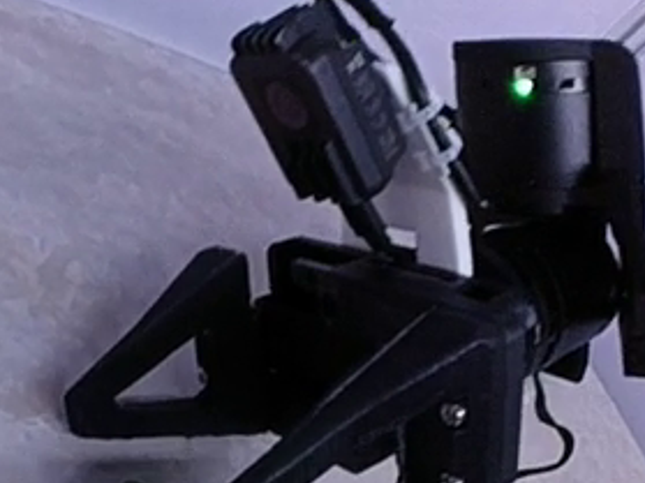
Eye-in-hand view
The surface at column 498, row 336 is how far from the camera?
0.201 m
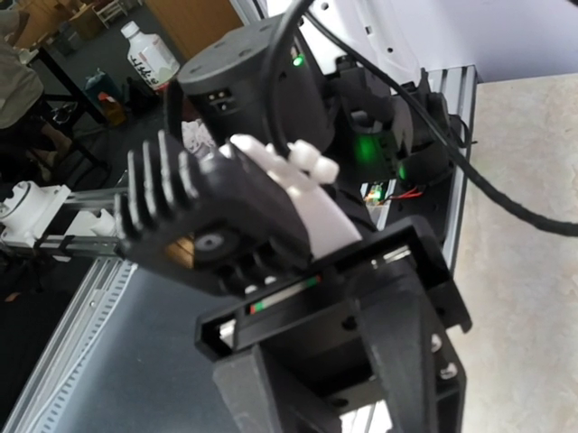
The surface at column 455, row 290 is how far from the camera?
0.159 m
